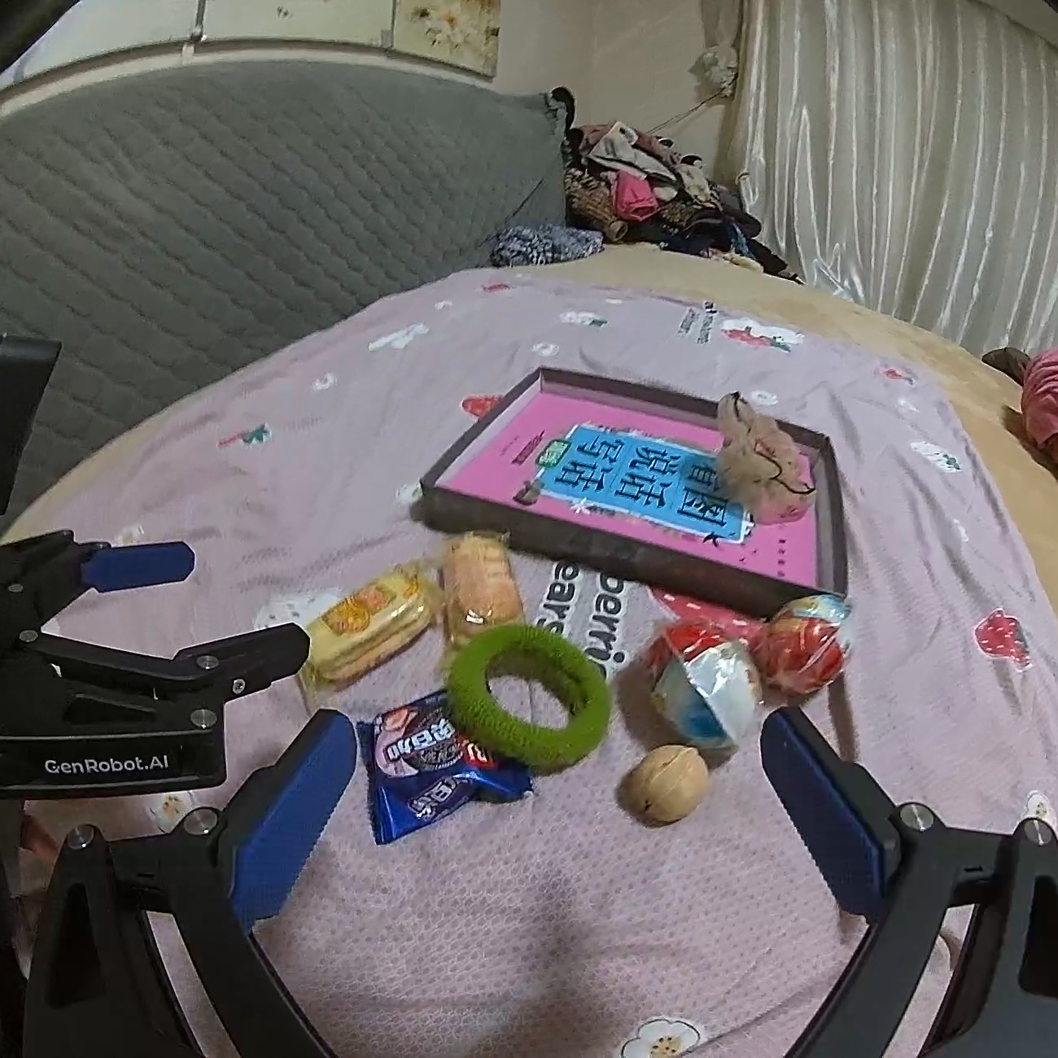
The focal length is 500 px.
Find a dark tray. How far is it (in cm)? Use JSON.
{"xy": [632, 561], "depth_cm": 31.8}
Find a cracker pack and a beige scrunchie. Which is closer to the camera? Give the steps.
Cracker pack: pixel (480, 587), depth ≈ 27.7 cm
Beige scrunchie: pixel (767, 468), depth ≈ 35.8 cm
Comparison: 27.7 < 35.8
Closer to the camera: cracker pack
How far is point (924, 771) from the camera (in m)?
0.207
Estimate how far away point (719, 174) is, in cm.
182.6
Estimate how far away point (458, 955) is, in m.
0.149
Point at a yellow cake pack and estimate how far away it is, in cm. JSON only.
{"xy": [368, 622], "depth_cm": 24.9}
